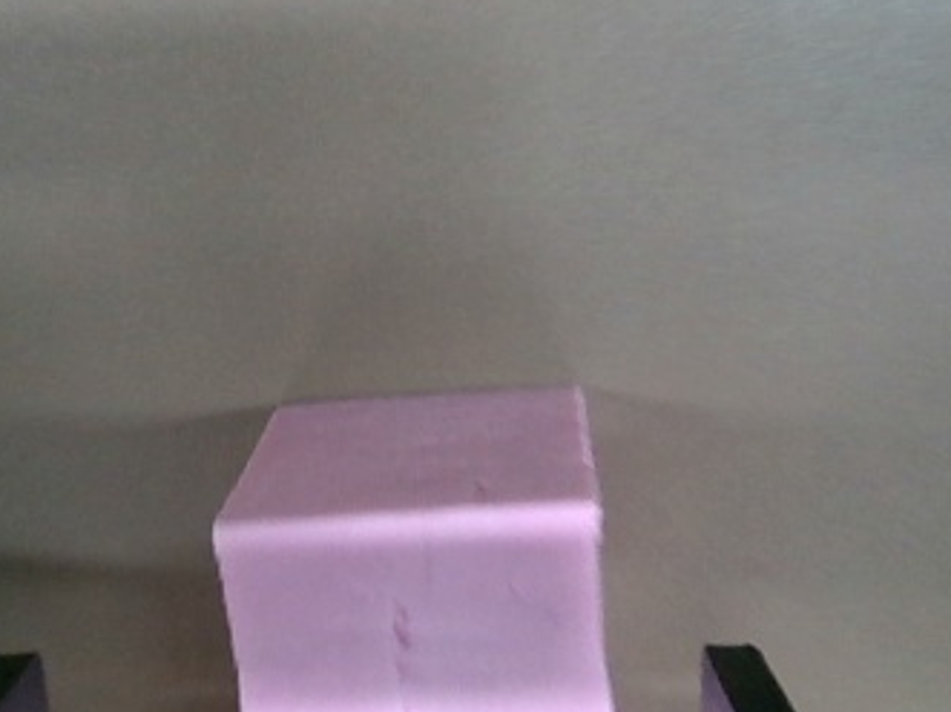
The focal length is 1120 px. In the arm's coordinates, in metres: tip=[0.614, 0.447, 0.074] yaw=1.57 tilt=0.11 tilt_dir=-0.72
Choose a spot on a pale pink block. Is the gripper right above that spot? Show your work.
Pale pink block: pixel (418, 635)
Going straight down, the gripper lands at: (388, 613)
Error right in the image ≈ 0.005 m
Error up in the image ≈ -0.004 m
Image right, in the arm's axes = (cos(yaw), sin(yaw)) = (cos(1.57), sin(1.57)) = (0.001, 1.000)
Image up, in the arm's axes = (-sin(yaw), cos(yaw)) = (-1.000, 0.001)
Move = error right × image right + error up × image up = 0.005 × (0.001, 1.000) + (-0.004) × (-1.000, 0.001) = (0.004, 0.005) m
New position = tip + move = (0.614, 0.447) + (0.004, 0.005) = (0.618, 0.452) m
Length of the move = √(0.004² + 0.005²) = 0.006 m
Lined up (within 0.02 m)? 0.006 < 0.02, so yes
